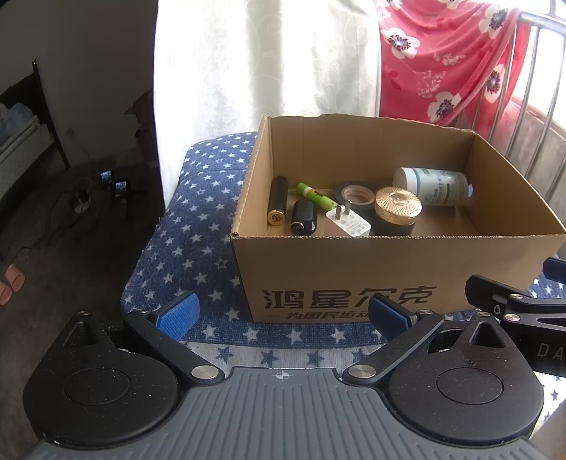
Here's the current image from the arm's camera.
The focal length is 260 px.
**Distance between the surface at (332, 229) and the surface at (328, 380) please
Measure in millimeters.**
194

**From the camera, how far is the surface at (246, 354) (millimeters)?**
193

**Depth to the surface at (225, 33), please. Measure in millimeters.**
413

